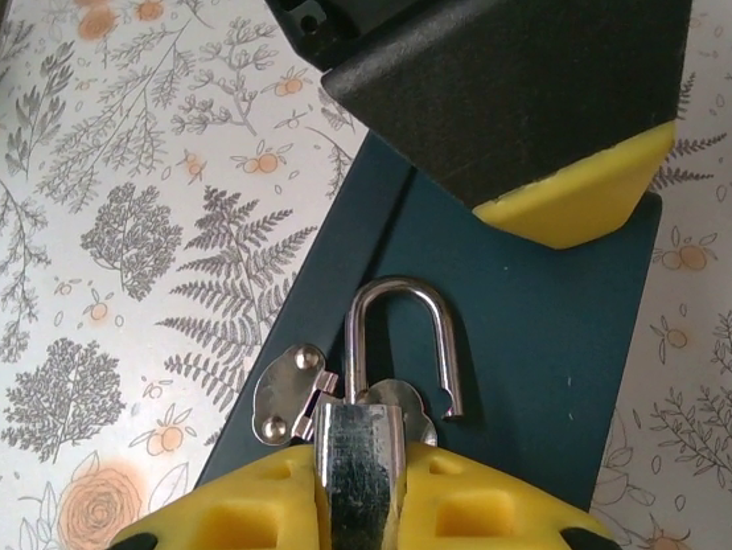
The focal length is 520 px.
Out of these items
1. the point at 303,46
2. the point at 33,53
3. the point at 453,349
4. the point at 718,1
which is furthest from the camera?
the point at 33,53

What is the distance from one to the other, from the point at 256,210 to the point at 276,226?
0.02m

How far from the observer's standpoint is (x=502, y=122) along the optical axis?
0.09m

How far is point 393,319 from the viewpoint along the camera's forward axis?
11.8cm

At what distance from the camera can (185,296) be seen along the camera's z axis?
265 millimetres

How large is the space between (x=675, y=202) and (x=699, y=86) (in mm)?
79

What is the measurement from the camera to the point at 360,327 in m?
0.11

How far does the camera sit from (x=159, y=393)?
0.25 m

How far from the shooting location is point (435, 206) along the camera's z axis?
0.419 ft

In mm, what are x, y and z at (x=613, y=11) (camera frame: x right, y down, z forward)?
(36, -38, 75)

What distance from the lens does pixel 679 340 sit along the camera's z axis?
0.771ft

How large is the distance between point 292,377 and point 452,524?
5.0 cm

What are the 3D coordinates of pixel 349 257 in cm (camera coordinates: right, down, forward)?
(-0.4, -0.4, 12.4)

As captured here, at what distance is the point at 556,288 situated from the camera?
11.8 centimetres

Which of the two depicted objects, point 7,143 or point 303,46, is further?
point 7,143

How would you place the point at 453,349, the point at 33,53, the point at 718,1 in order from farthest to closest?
the point at 33,53 → the point at 718,1 → the point at 453,349

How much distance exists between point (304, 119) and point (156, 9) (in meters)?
0.16

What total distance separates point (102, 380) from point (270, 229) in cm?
11.3

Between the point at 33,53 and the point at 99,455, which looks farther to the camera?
the point at 33,53

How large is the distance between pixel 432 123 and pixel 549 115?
19 millimetres

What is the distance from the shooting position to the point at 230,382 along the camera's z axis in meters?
0.24

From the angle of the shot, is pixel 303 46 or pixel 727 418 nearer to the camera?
pixel 303 46

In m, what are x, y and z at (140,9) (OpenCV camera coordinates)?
(-0.160, -0.188, 0.359)
